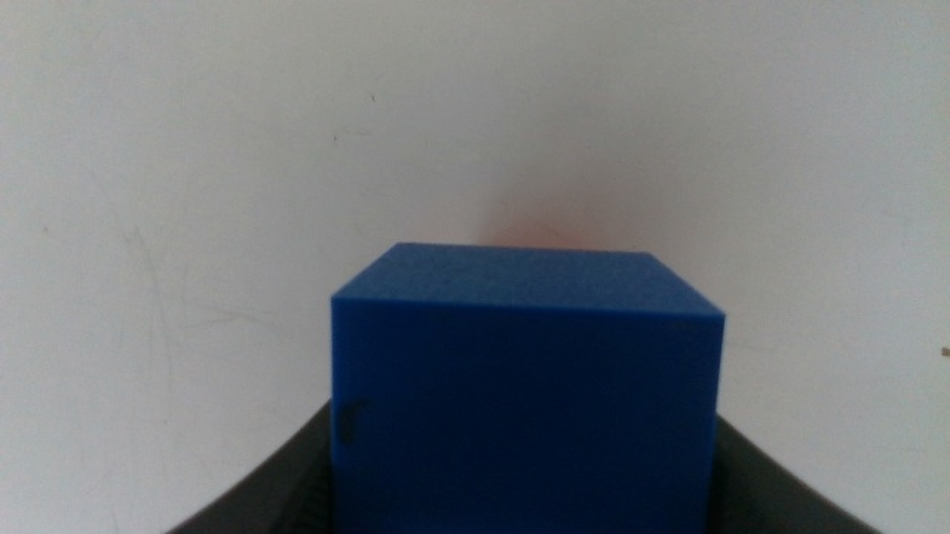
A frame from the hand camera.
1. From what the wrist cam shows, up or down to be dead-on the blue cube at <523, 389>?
Up.
